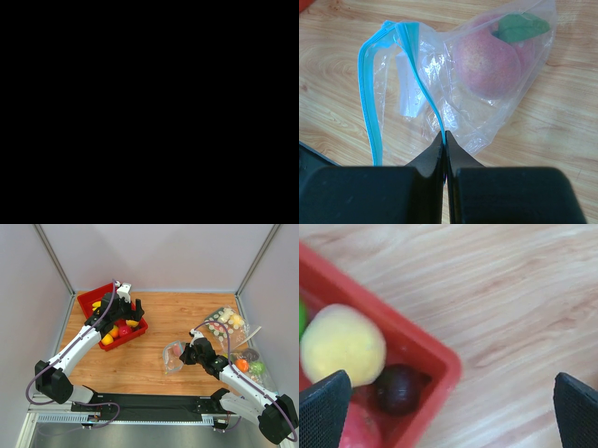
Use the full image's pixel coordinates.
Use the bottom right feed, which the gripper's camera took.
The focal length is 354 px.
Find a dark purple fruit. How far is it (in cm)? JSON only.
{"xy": [395, 389], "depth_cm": 33.7}
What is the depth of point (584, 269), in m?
0.478
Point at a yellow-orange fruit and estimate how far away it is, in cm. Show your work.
Position in the image: (342, 344)
Edge pixels: (301, 340), (386, 351)
Apparent span = sqrt((386 - 301)**2 + (351 - 340)**2) = 86 px
Real span ~ 7.7 cm
Distance from the camera = focal length * real span / apparent span = 354 * 7.7 / 86 = 31.7 cm
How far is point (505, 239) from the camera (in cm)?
46.8
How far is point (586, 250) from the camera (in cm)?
48.7
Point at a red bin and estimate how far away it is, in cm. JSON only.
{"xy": [431, 342], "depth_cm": 33.0}
